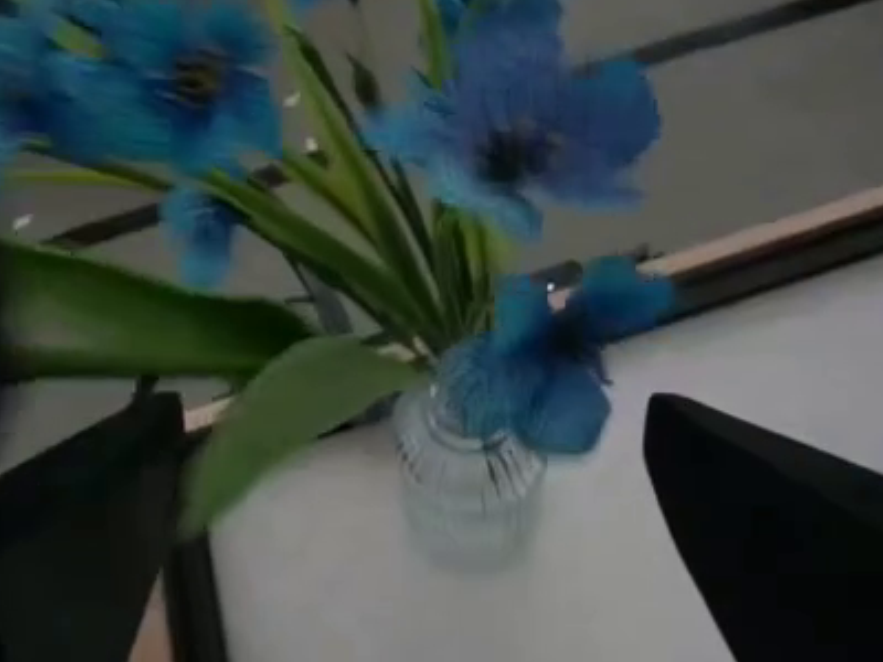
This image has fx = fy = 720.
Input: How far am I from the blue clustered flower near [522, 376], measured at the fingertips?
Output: About 1.8 centimetres from the blue clustered flower near [522, 376].
